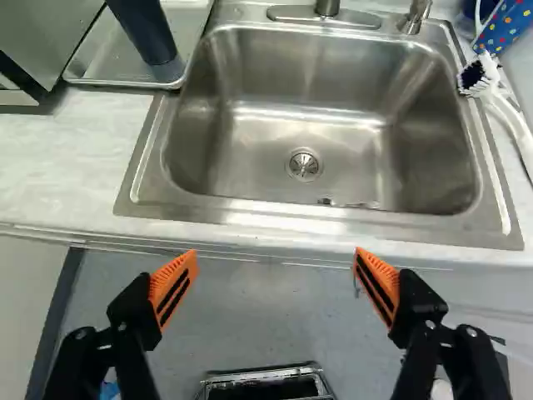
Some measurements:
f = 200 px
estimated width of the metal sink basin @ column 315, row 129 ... 61.7 cm.
